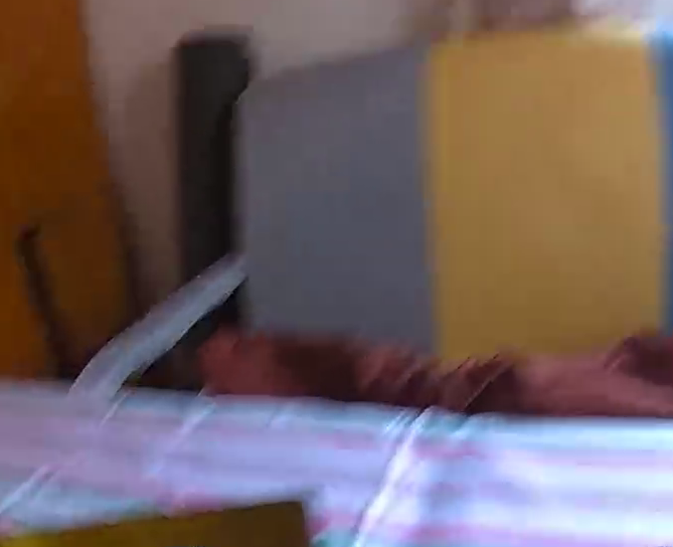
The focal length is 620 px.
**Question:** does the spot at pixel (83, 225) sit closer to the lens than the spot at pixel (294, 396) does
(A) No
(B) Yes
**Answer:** A

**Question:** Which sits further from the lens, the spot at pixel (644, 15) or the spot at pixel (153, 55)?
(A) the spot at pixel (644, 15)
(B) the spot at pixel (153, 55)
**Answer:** B

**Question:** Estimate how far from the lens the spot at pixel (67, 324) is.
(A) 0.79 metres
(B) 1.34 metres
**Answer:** B

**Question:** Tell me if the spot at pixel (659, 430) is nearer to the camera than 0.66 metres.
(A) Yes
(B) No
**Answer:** A

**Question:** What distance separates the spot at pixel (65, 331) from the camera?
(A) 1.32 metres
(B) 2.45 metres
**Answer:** A

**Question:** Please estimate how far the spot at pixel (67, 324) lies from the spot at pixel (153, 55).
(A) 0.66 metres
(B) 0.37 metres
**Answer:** A

